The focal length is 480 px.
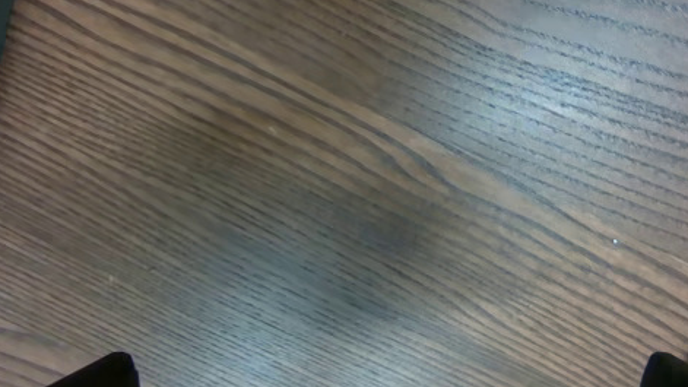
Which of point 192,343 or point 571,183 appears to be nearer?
point 571,183

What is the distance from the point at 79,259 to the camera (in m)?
0.218

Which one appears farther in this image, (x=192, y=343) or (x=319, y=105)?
(x=192, y=343)

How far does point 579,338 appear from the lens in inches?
7.83

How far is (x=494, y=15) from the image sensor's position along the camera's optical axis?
17.7 cm

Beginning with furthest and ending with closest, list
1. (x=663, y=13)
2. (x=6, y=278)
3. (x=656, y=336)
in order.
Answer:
(x=6, y=278) > (x=656, y=336) > (x=663, y=13)

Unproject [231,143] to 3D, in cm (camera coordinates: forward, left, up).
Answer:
(19.9, 4.6, 2.0)

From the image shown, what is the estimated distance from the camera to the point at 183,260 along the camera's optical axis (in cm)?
21.3

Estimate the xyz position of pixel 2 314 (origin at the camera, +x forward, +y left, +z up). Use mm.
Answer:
(229, 158, -56)

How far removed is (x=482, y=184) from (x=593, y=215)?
0.157 ft

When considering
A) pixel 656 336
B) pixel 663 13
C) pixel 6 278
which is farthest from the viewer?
pixel 6 278

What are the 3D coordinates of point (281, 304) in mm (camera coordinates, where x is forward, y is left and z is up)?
(212, 28, -49)

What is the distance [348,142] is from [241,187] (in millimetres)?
49

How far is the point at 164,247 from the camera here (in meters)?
0.212

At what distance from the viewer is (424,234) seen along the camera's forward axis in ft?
0.647

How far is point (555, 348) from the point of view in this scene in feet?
0.660

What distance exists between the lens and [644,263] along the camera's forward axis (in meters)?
0.188

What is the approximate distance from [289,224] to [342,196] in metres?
0.026

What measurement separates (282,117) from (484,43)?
0.084 meters

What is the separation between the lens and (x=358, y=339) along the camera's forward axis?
21.1 centimetres

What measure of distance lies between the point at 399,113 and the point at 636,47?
0.305 ft

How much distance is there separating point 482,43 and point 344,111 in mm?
60
